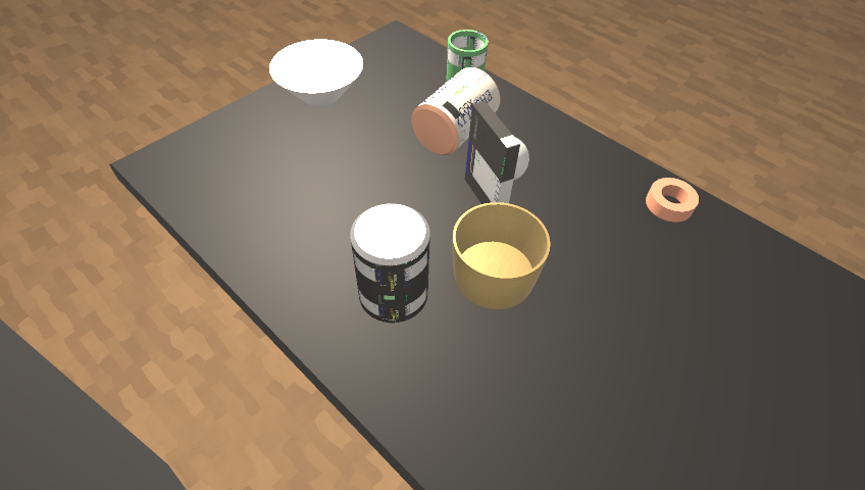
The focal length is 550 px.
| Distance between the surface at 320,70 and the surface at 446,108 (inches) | 9.4 inches |
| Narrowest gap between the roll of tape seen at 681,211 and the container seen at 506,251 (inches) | 7.0 inches |
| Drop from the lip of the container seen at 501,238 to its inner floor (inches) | 2.3 inches |
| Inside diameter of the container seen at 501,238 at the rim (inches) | 3.7 inches |
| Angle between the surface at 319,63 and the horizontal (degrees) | 53° |
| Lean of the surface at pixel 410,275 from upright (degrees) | 0° |
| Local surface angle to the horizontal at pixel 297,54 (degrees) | 54° |
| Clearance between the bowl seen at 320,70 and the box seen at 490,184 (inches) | 7.7 inches |
